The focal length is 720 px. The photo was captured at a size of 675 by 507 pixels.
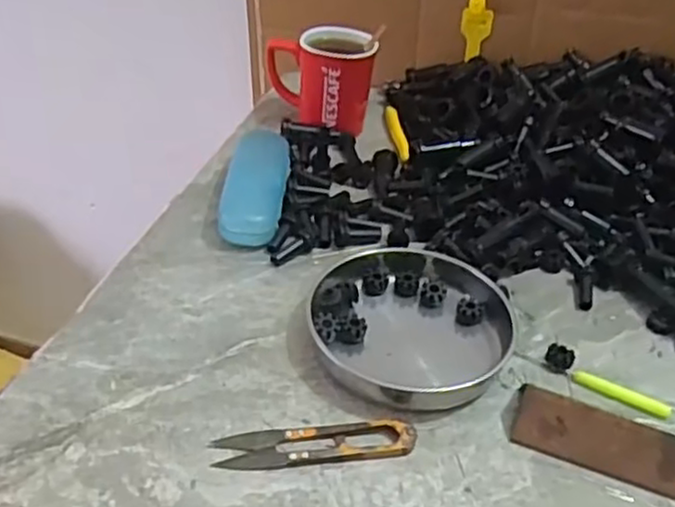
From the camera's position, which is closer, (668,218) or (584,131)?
(668,218)

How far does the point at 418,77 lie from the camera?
32.32 inches

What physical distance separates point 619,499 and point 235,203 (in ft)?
1.15

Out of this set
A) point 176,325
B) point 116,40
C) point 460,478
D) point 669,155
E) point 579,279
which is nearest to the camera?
point 460,478

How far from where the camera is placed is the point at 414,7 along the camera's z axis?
81.8 cm

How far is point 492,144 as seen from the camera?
0.66 meters

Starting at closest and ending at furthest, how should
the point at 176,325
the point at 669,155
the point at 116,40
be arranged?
the point at 176,325, the point at 669,155, the point at 116,40

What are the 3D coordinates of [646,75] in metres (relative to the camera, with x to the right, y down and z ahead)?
(0.311, -0.179, 0.726)

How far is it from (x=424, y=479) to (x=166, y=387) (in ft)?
0.56

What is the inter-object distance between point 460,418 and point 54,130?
0.83m

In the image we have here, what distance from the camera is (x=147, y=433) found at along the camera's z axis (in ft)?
1.41

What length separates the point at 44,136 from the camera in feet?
3.49

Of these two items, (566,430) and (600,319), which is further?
(600,319)

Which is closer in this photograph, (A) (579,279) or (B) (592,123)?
(A) (579,279)

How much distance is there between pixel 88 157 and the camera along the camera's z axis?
1.09 metres

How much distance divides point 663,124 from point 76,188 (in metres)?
0.83

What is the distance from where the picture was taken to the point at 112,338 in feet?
1.60

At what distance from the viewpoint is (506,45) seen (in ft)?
2.65

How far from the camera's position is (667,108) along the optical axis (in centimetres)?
69.8

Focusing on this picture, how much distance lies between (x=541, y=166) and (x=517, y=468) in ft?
1.01

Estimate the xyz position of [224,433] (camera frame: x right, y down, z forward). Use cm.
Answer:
(-6.8, 10.8, 43.5)

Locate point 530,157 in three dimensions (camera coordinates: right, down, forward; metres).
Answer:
(0.179, -0.089, 0.668)

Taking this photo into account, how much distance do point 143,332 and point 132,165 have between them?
0.67m
